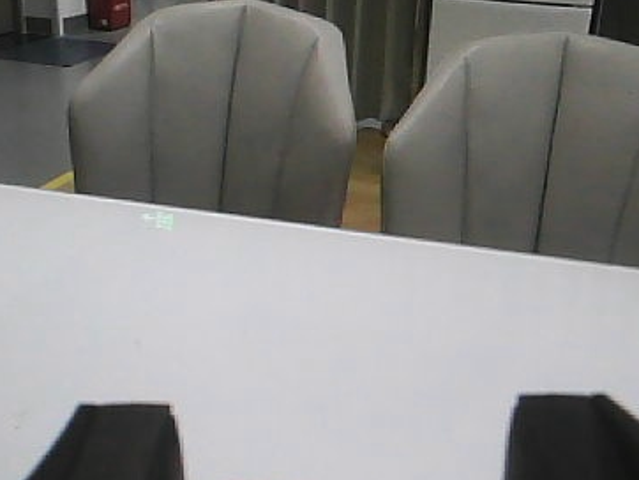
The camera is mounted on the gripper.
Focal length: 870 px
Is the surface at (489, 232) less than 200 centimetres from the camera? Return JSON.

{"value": true}

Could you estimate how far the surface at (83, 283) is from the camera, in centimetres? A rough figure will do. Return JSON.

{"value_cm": 81}

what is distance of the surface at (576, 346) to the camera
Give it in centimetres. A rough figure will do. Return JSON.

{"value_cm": 74}

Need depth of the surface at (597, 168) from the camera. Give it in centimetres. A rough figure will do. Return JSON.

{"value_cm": 128}

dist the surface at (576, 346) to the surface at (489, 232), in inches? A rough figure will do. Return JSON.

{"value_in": 24}

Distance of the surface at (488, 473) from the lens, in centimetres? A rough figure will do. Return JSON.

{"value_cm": 58}

